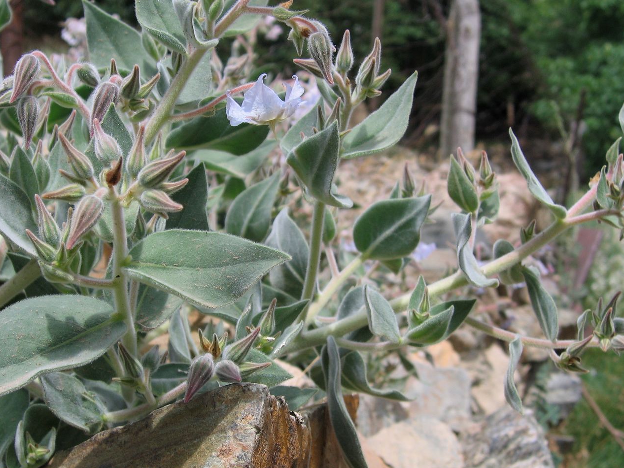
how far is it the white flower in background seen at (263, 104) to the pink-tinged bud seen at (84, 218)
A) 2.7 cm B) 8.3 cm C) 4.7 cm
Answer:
B)
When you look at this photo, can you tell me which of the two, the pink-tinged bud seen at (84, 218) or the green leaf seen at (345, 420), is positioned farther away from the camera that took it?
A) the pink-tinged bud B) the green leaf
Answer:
B)
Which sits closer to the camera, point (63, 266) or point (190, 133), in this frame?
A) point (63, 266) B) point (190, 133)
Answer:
A)
